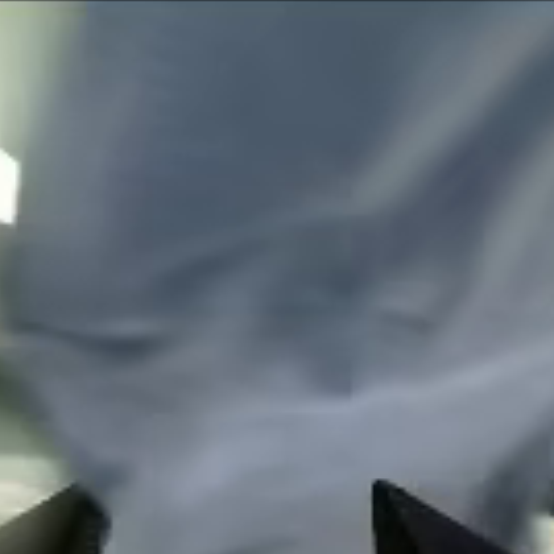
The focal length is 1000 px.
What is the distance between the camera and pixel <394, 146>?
153 mm
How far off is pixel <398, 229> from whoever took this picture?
170 mm
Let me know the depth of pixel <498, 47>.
147 mm
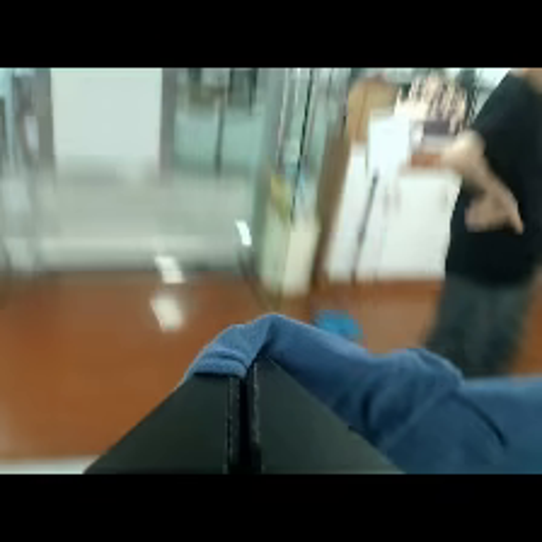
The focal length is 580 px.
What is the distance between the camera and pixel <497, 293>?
1376 mm
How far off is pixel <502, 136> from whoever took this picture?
1218 mm
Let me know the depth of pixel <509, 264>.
1325 mm
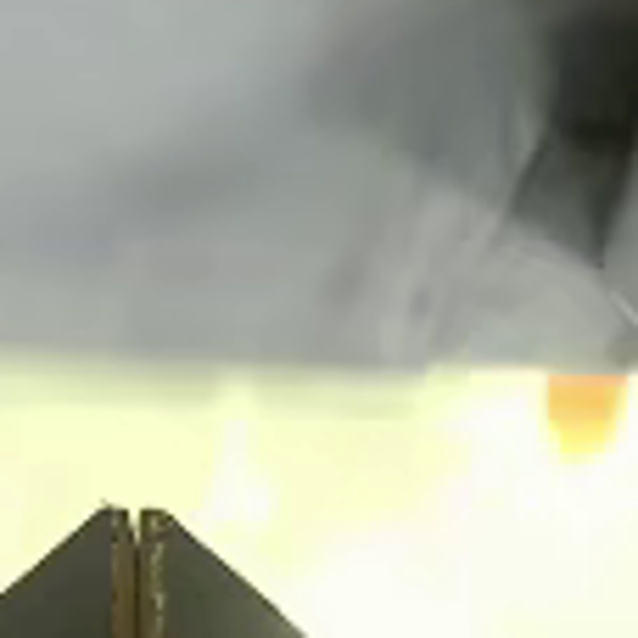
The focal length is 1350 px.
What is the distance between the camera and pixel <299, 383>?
350 mm
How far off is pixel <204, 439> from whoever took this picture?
333 mm
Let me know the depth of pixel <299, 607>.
360 mm
